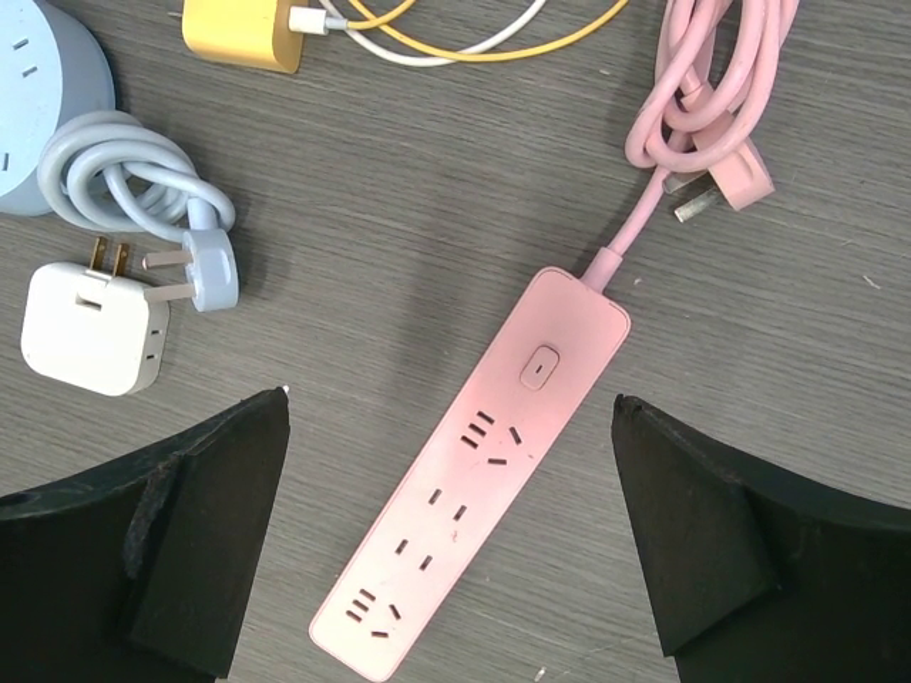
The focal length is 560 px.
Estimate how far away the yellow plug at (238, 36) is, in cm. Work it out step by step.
Real span ≈ 4.9 cm
Opposite edges: (184, 36), (302, 36)
Apparent span = 302 - 184 = 118 px
Depth = focal length × real span / apparent span = 560 × 4.9 / 118 = 23.3 cm
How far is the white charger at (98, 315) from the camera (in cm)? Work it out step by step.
Real span ≈ 6.7 cm
Opposite edges: (28, 302), (167, 329)
Apparent span = √((167 - 28)² + (329 - 302)²) = 142 px
Depth = focal length × real span / apparent span = 560 × 6.7 / 142 = 26.4 cm
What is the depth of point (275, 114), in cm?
25.8
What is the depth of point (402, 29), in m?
0.25
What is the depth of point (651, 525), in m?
0.12
